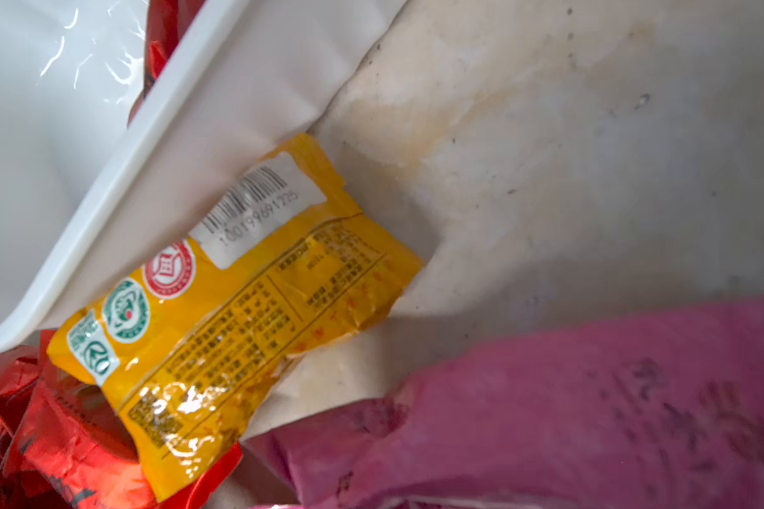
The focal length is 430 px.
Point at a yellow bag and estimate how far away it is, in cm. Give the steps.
Position in the image: (285, 275)
Edge pixels: (117, 412), (360, 209)
Size in the image = √((360 − 117)² + (412 − 209)²) = 317 px
Physical size ≈ 8.3 cm
Depth = focal length × physical size ÷ size in the image = 430 × 8.3 ÷ 317 = 11.3 cm
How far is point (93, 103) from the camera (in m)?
0.200
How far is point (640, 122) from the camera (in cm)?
11.1
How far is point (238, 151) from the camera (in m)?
0.123
